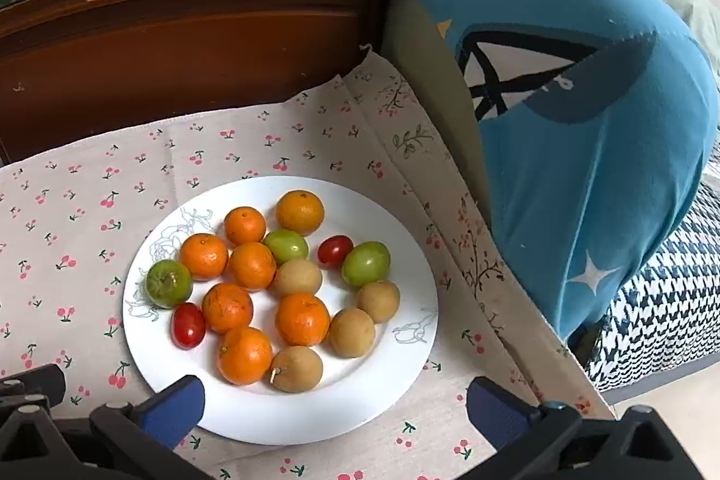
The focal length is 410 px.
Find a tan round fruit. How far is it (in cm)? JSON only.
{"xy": [351, 330], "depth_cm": 23.2}
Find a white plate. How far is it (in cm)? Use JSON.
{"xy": [354, 391], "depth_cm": 22.6}
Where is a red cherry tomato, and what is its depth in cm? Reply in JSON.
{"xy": [187, 322], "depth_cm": 22.8}
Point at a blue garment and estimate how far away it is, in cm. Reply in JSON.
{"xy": [600, 125], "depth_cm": 13.2}
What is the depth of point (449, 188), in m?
0.256
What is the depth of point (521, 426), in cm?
9.3
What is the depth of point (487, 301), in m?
0.231
